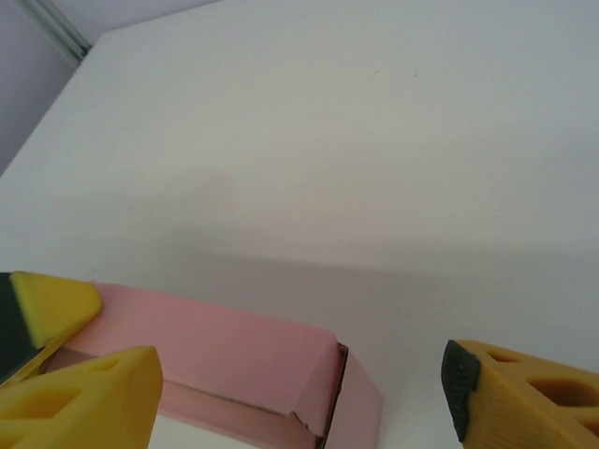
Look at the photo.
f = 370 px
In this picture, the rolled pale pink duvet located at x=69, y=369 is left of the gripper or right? Not in frame
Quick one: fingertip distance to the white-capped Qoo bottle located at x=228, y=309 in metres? No white-capped Qoo bottle visible
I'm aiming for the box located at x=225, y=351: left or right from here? left
